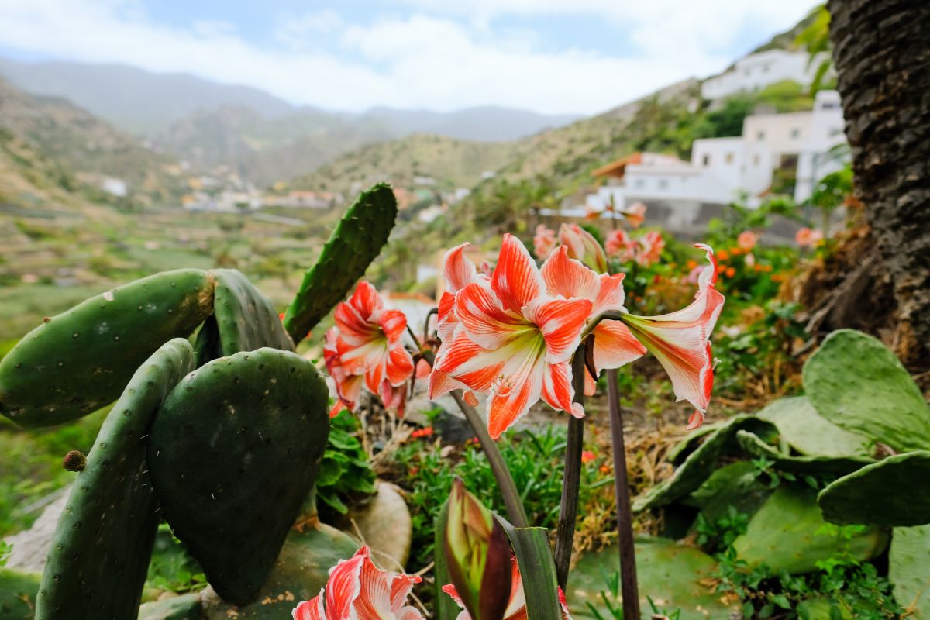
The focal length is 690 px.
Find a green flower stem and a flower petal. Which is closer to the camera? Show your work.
Green flower stem: at (570, 475), depth ~ 63.3 cm
Flower petal: at (515, 276), depth ~ 57.1 cm
Depths: 57.1 < 63.3
Answer: flower petal
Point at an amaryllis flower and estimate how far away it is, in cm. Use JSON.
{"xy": [513, 340], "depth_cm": 60.5}
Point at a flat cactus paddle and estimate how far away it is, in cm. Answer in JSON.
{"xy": [238, 462], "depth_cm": 76.6}
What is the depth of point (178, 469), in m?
0.72
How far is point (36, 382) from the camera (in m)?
0.85
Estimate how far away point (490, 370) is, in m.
0.60
